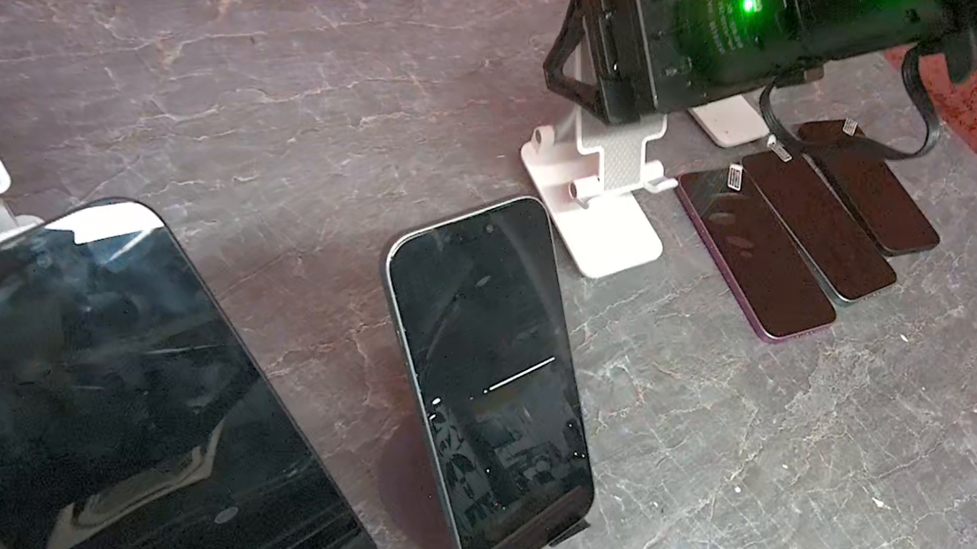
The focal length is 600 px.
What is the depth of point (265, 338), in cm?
32.5
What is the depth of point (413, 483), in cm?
30.2
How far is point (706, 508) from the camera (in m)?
0.34
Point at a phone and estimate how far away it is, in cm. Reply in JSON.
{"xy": [492, 391], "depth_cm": 23.8}
